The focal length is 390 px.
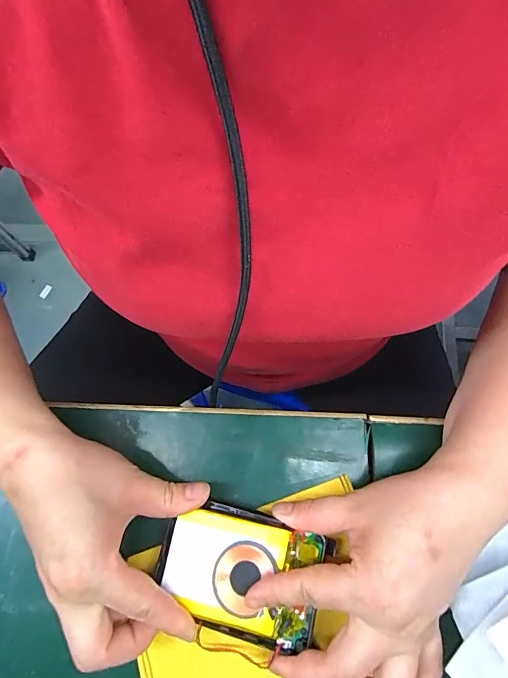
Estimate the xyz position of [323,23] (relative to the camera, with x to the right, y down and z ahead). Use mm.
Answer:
(24, -108, 131)

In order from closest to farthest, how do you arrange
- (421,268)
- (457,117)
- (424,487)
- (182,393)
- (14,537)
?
(457,117)
(421,268)
(424,487)
(14,537)
(182,393)

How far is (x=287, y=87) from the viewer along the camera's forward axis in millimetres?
147

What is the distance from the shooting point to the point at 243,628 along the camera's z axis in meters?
0.25

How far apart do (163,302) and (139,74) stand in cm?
11.7

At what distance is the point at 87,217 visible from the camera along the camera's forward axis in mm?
195

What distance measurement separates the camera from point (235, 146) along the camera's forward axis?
0.509ft

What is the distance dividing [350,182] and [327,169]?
13 mm

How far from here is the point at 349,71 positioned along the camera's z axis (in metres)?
0.14

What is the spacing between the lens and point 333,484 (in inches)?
11.20

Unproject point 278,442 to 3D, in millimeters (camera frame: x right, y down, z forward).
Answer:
(19, 79, 299)

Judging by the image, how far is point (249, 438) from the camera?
303 millimetres

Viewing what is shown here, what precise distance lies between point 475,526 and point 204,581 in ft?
0.56

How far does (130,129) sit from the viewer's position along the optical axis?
6.02 inches

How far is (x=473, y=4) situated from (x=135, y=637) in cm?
33.9

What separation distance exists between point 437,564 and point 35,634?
0.26m

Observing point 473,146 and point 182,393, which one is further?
point 182,393

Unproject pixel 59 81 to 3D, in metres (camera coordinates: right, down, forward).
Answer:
(-0.071, -0.094, 0.141)

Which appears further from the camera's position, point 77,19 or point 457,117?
point 457,117

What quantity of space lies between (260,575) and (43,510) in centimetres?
13.8

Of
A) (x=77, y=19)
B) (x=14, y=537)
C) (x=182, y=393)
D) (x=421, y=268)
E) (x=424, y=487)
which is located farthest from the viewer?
(x=182, y=393)

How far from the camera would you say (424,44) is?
137 millimetres

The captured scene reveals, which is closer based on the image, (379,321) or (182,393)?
(379,321)
